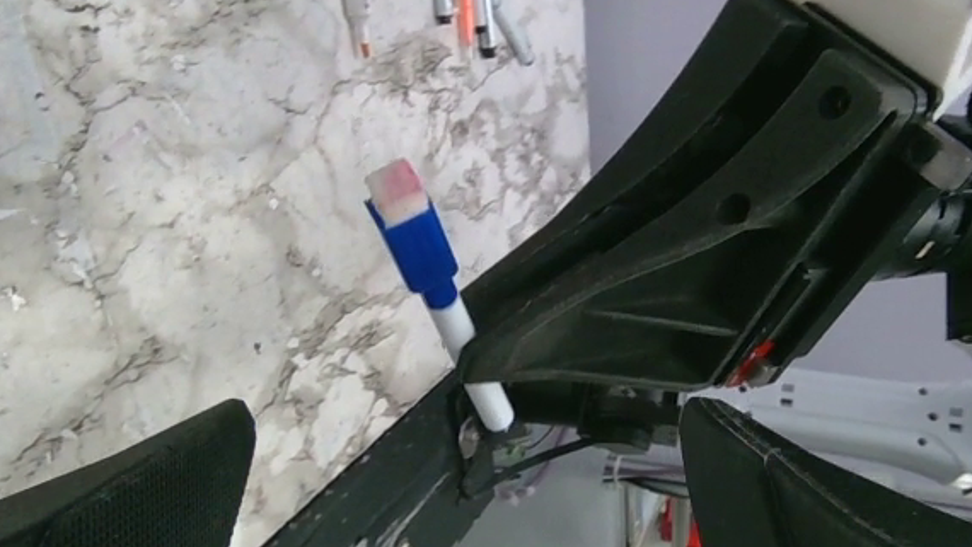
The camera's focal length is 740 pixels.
Question: which way to nudge the arm for the small blue pen cap at 416,239, left or right
Answer: left

Question: How far does the TCP still need to travel forward to reach the level of the small blue pen cap at 416,239 (millimetres)? Number only.
Answer: 33

